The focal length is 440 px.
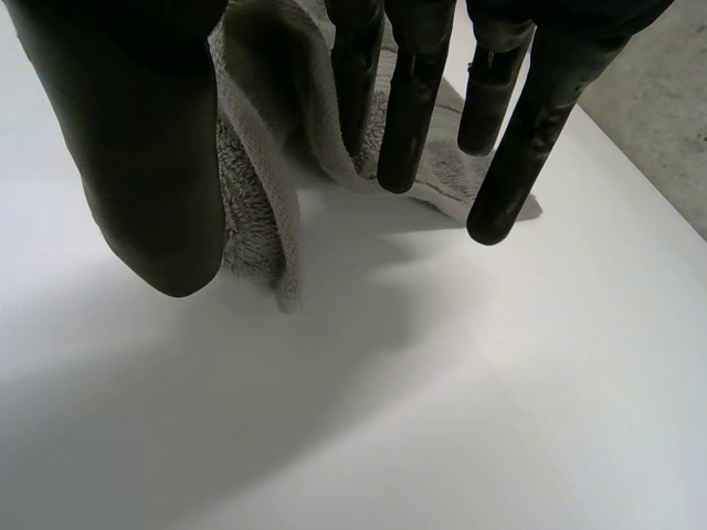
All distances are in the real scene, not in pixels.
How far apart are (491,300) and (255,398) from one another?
0.455 feet

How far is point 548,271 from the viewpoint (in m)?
0.280

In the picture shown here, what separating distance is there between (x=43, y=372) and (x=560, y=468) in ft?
0.659

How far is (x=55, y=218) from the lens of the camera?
152mm

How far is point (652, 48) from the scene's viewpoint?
1.886 feet

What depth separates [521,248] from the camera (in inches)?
11.04

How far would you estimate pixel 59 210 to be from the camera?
6.06 inches

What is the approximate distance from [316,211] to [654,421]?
0.740 ft

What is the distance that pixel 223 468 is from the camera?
0.131 metres

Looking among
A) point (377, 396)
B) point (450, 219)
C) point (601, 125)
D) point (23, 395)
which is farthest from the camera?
point (601, 125)

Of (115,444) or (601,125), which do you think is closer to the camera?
(115,444)

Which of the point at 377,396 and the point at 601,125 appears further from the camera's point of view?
the point at 601,125

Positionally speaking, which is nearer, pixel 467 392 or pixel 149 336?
pixel 149 336

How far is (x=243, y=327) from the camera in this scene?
0.518 feet

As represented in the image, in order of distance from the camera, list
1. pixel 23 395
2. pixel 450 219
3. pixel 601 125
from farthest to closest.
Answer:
1. pixel 601 125
2. pixel 450 219
3. pixel 23 395

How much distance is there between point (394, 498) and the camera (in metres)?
0.147

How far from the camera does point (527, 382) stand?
20.9 centimetres

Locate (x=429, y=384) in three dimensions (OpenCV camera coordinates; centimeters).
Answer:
(3.3, 5.1, 18.0)

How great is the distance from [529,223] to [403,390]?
18.8 cm

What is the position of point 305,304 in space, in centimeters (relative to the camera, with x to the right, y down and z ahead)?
(-1.8, 1.7, 17.4)

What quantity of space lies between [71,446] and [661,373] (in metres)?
0.324

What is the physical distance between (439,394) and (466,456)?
25 millimetres

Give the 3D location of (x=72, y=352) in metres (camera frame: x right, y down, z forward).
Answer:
(-0.085, 0.028, 0.132)
